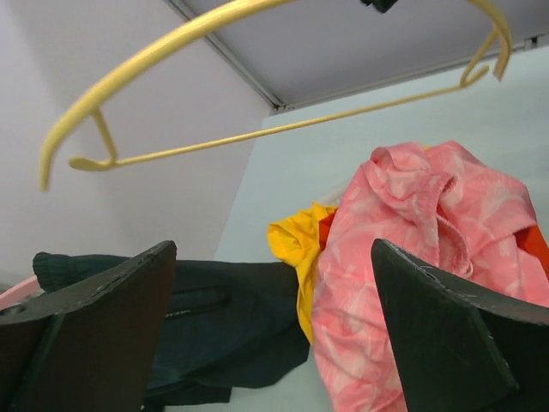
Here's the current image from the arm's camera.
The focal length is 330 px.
<question>What's the left-right separation from the fingertips to the black garment at pixel (198, 318)?</question>
<answer>I'd say 96 millimetres left.</answer>
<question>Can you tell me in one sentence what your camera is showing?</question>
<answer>Two dark gripper fingers reach in from the bottom of the view, with a yellow hanger above them and a pile of crumpled cloth, including pink, yellow and dark pieces, on a pale surface.</answer>
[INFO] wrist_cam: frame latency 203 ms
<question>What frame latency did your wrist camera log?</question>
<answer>203 ms</answer>
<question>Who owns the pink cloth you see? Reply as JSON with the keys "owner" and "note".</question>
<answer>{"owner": null, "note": "I can't tell who owns it from a photo."}</answer>
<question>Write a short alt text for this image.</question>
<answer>A yellow hanger held above crumpled pink, yellow and dark fabric on a pale surface.</answer>
<question>How far past the fingertips, in the pointing direction, is the black garment at pixel (198, 318)?</question>
<answer>Roughly 74 millimetres ahead of the tips.</answer>
